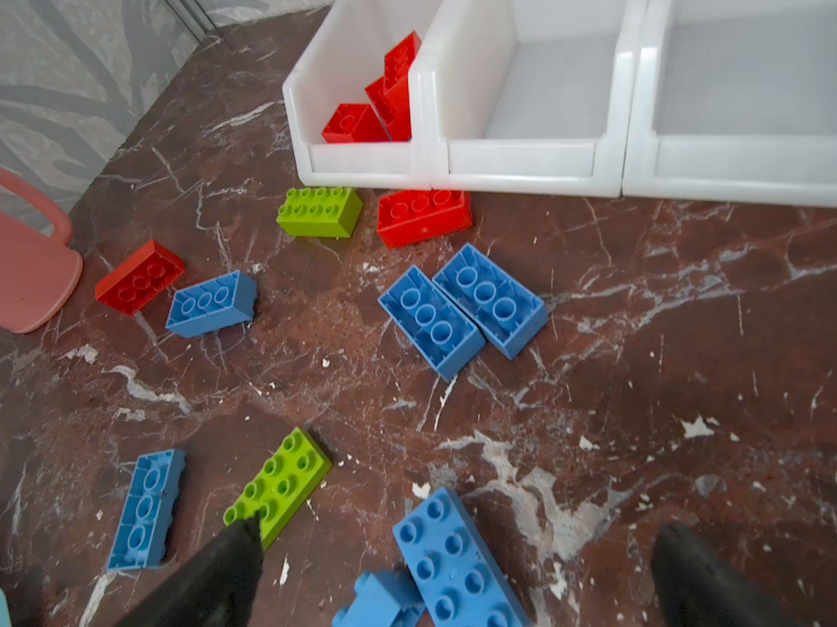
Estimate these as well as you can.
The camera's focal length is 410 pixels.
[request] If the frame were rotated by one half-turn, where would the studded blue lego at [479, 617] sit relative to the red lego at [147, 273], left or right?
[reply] left
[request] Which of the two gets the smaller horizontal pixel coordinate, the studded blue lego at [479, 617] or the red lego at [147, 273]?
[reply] the red lego
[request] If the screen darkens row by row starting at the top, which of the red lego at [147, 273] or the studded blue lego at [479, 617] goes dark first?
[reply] the red lego
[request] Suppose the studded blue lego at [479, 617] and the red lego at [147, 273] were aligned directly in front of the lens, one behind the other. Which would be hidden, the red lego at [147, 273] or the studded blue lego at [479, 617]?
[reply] the red lego
